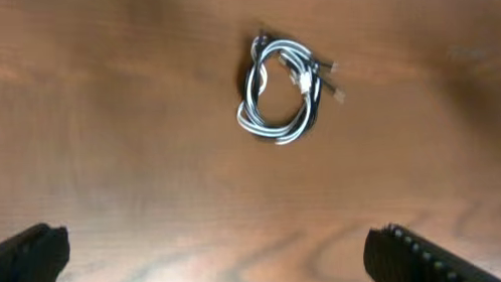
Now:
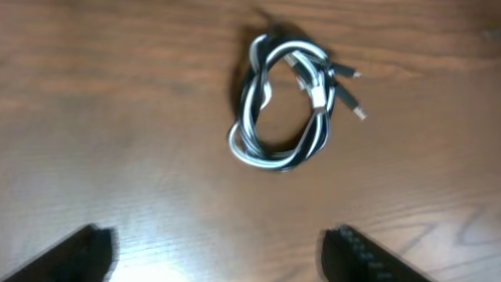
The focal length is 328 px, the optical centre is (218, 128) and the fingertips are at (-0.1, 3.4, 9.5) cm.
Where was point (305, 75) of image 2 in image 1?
[294, 69]
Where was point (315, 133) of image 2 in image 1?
[306, 113]
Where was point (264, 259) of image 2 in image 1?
[268, 219]
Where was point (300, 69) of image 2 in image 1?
[290, 67]
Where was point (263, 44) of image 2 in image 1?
[260, 43]
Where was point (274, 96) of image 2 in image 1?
[270, 84]
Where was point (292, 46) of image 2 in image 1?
[281, 44]
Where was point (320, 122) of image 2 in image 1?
[309, 105]
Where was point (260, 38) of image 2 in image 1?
[258, 38]
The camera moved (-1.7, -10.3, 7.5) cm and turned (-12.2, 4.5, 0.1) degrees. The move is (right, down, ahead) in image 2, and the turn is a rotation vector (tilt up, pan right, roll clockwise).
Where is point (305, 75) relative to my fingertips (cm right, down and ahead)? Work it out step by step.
Match in image 1: (294, 69)
Lens distortion: small
With the camera's turn undone = (294, 69) rotated by (12.2, -4.5, -0.1) degrees = (271, -6)
Disparity in y = -6 − 75 = -81 px
Pixels from centre = -6 − 128 = -134 px
Depth = (focal length × move down − pixels from centre × move ahead) ÷ disparity = (328 × (-10.3) − (-134) × 7.5) ÷ (-81) = (-3378.4 − (-1005)) ÷ (-81) = -2373.4 ÷ (-81) = 29.3 cm
Right of the camera = (x − centre x) × depth ÷ focal length = (305 − 218) × 29.3 ÷ 328 = 7.8 cm
Down from the camera = (y − centre y) × depth ÷ focal length = (75 − 128) × 29.3 ÷ 328 = -4.7 cm
From the fingertips = (right, down, depth) − fingertips = (7.8, -4.7, 29.3) − (-0.1, 3.4, 9.5) = (7.9, -8.1, 19.8) cm
Between the fingers? no
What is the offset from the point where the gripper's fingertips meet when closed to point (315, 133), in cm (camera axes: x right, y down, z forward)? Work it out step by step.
Match in image 1: (306, 113)
Lens distortion: small
With the camera's turn undone = (306, 113) rotated by (12.2, -4.5, -0.1) degrees = (281, 42)
Disparity in y = 42 − 133 = -91 px
Pixels from centre = 42 − 128 = -86 px
Depth = (focal length × move down − pixels from centre × move ahead) ÷ disparity = (328 × (-10.3) − (-86) × 7.5) ÷ (-91) = (-3378.4 − (-645)) ÷ (-91) = -2733.4 ÷ (-91) = 30.0 cm
Right of the camera = (x − centre x) × depth ÷ focal length = (315 − 218) × 30.0 ÷ 328 = 8.9 cm
Down from the camera = (y − centre y) × depth ÷ focal length = (133 − 128) × 30.0 ÷ 328 = 0.5 cm
From the fingertips = (right, down, depth) − fingertips = (8.9, 0.5, 30.0) − (-0.1, 3.4, 9.5) = (9.0, -2.9, 20.5) cm
Between the fingers? no
